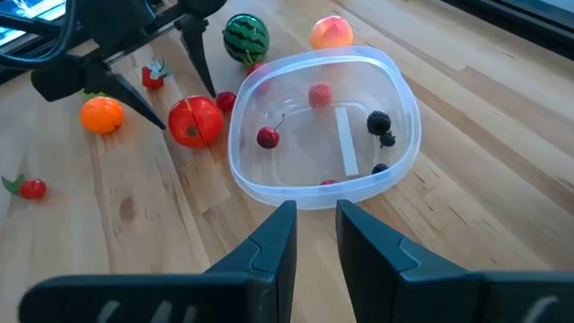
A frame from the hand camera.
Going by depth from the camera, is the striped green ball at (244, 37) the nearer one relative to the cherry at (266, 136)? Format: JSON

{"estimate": false}

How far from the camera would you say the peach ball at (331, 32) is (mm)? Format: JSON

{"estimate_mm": 362}

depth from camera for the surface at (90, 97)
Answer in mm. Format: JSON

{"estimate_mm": 444}

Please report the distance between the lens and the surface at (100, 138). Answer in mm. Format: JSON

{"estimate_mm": 409}

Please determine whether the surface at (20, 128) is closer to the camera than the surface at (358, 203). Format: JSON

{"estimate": false}

